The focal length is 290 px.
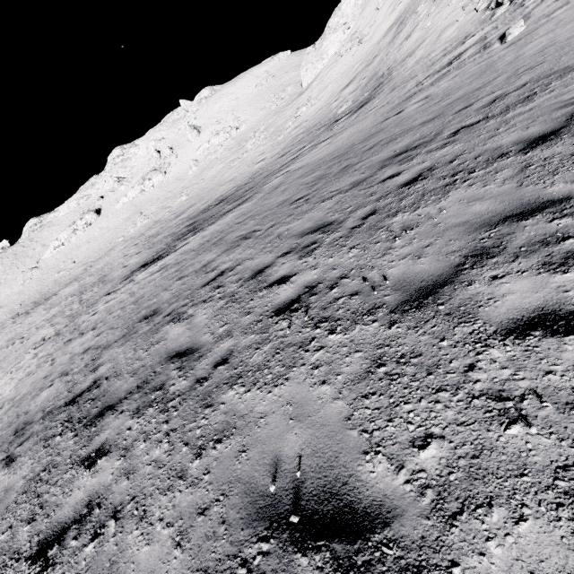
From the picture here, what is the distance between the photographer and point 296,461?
99.7 inches

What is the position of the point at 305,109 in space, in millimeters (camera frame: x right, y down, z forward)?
(2294, -22103, 35812)

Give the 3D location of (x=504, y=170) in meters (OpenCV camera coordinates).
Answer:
(3.55, -1.89, 4.68)

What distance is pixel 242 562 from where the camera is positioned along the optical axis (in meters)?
2.11

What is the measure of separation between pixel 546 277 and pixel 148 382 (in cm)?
595

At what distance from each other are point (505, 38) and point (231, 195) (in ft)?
66.5

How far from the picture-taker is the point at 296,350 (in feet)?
12.4

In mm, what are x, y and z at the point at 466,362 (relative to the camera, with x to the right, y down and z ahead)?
(1536, 647, 2451)

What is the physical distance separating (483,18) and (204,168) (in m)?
39.0

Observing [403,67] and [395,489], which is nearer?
[395,489]

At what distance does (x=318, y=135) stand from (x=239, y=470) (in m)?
26.2

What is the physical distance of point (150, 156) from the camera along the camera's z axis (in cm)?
6056

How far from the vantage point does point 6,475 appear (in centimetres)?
551

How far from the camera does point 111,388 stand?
597 cm

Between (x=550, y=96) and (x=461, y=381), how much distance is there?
754 cm

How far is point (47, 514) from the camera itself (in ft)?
12.5

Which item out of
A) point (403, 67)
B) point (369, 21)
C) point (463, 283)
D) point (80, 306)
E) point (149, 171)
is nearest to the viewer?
point (463, 283)

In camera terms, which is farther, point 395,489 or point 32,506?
point 32,506

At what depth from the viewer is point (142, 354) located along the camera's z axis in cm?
659

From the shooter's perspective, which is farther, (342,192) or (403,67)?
(403,67)

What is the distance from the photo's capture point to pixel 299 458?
100.0 inches

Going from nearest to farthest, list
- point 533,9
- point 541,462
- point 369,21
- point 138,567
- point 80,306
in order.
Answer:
1. point 541,462
2. point 138,567
3. point 533,9
4. point 80,306
5. point 369,21

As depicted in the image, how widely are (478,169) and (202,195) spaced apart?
123 ft
